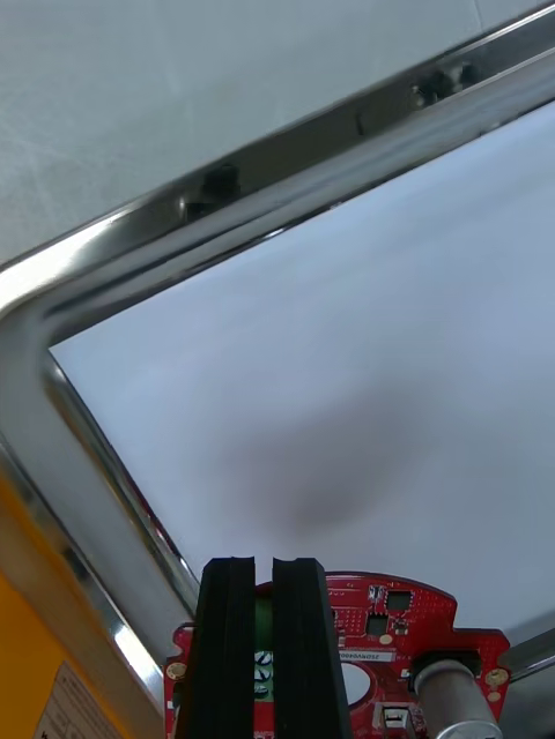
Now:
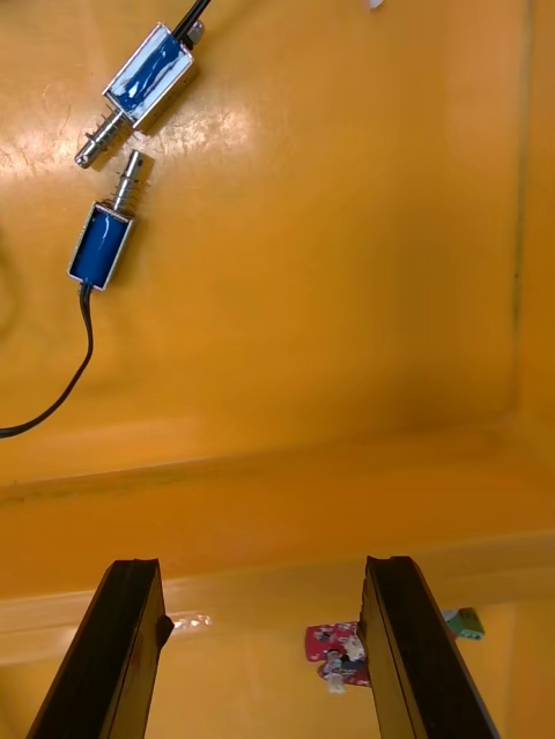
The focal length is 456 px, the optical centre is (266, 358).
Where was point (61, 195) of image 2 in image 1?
out of view
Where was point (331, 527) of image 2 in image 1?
out of view
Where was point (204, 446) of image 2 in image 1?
out of view
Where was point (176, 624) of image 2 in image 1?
out of view
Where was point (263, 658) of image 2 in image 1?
out of view
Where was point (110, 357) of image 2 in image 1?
out of view
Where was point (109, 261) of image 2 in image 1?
out of view
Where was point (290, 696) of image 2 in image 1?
out of view
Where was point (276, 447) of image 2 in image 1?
out of view
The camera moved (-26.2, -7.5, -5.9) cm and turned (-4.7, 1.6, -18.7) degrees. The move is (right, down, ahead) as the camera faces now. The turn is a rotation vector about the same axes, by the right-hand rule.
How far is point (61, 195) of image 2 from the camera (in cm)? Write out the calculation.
In image 1: out of view, so can't triangulate
Estimated depth ≈ 17.2 cm
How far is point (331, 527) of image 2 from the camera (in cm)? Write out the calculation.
In image 1: out of view, so can't triangulate
Estimated depth ≈ 16.5 cm
